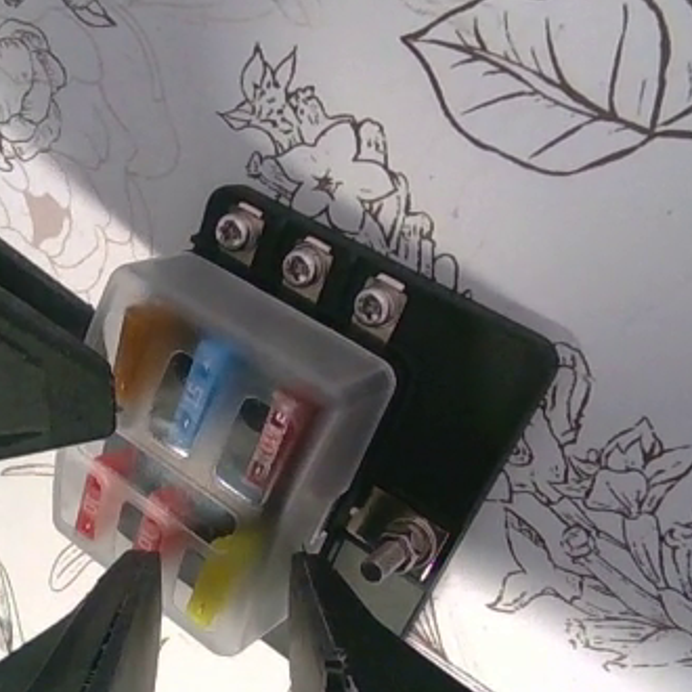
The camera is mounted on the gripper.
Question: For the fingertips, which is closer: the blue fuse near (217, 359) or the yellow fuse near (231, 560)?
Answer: the yellow fuse

